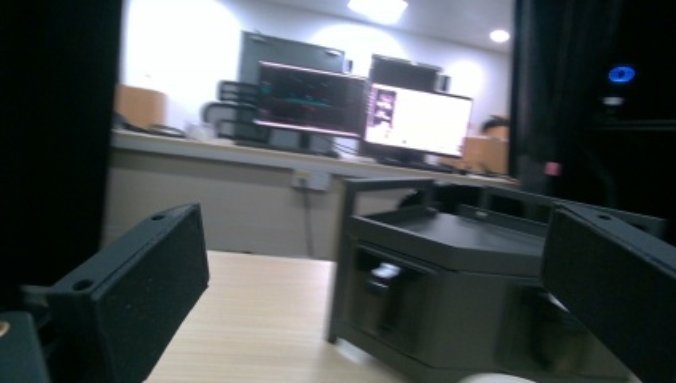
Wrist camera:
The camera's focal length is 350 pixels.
The dark grey fixture seen at (455,280) appears at a camera distance of 24 cm.
In this image, the depth of the point at (32,189) is roughly 118 cm.
The z-distance from the camera to the point at (200,200) is 164 cm.
Weighing the point at (571,160) against the point at (193,34) for camera distance, the nearer is the point at (571,160).
From the viewpoint of this photo, the point at (335,149) is 215 cm away.
The dark grey fixture seen at (455,280) lies at a distance from the point at (193,34) of about 279 cm.
